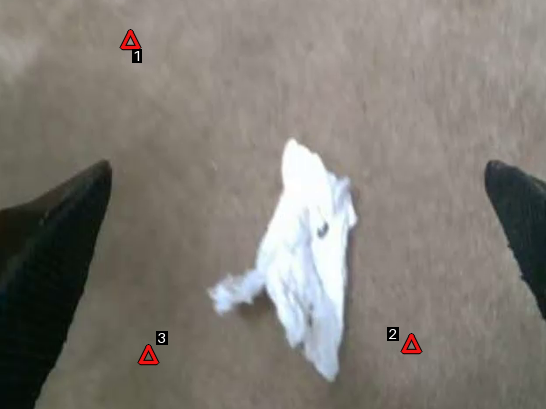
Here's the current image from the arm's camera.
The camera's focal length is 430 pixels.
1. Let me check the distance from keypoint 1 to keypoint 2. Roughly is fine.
~270 mm
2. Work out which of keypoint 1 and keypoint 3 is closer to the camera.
keypoint 3
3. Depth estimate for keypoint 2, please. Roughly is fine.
~246 mm
